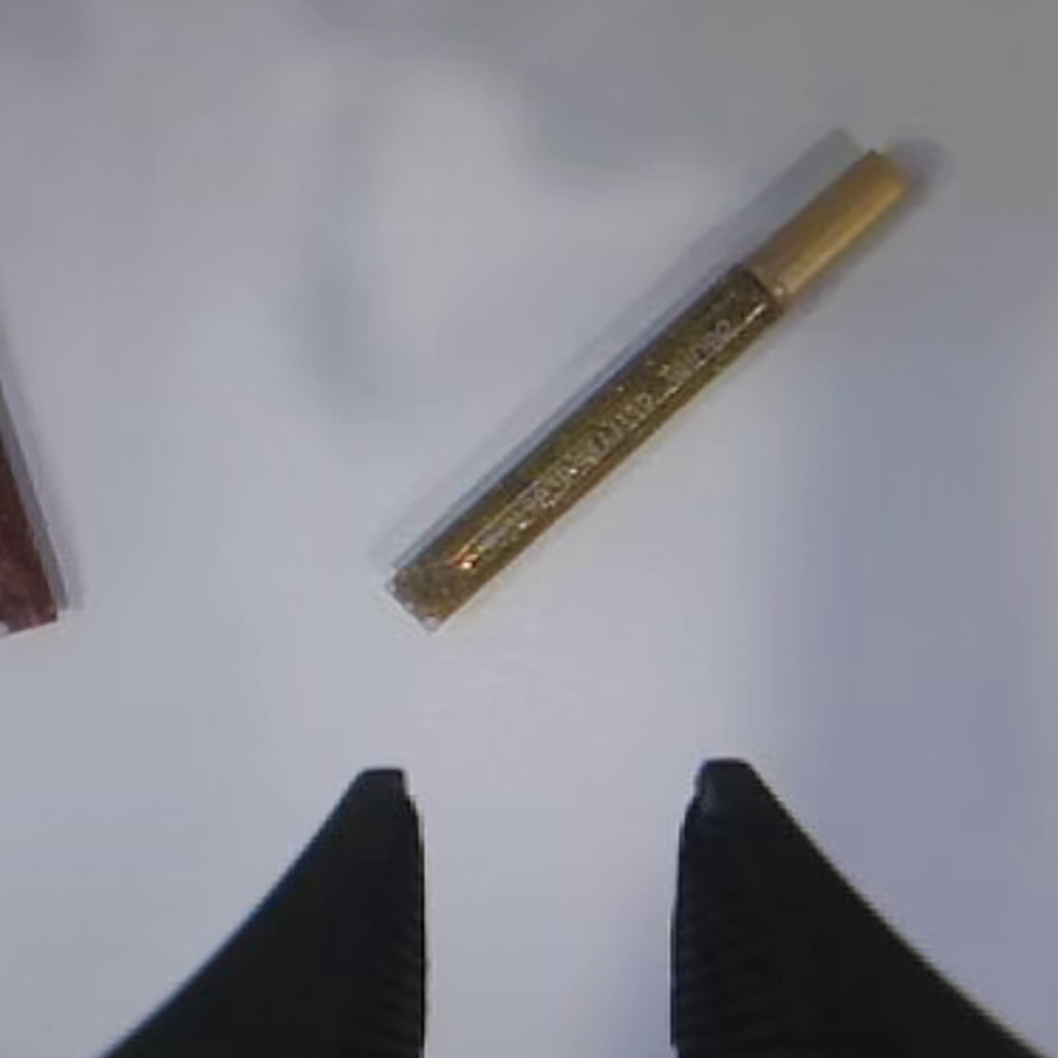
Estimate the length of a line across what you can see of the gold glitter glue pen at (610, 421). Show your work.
Actual size ≈ 13.1 cm
Opposite edges: (406, 607), (894, 165)
Size in pixels = sqrt((894 - 406)^2 + (607 - 165)^2) = 658 px
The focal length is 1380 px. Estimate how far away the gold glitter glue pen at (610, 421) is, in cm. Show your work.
Depth = focal length * actual size / size in pixels = 1380 * 13.1 / 658 = 27.5 cm
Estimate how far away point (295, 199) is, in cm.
28.2
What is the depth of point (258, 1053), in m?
0.076
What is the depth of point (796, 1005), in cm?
8.1
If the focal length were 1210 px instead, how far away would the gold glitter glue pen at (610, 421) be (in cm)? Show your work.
Depth = focal length * actual size / size in pixels = 1210 * 13.1 / 658 = 24.1 cm
